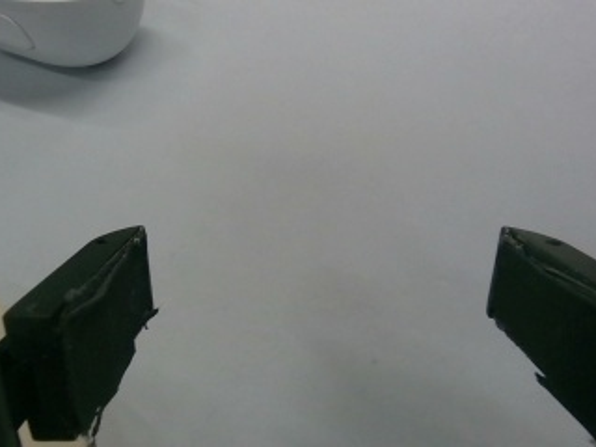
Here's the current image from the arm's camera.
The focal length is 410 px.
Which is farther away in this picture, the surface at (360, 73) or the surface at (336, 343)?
the surface at (360, 73)
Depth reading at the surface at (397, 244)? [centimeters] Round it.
17 cm
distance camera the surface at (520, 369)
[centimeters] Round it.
15 cm
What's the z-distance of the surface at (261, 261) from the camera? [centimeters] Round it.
17 cm
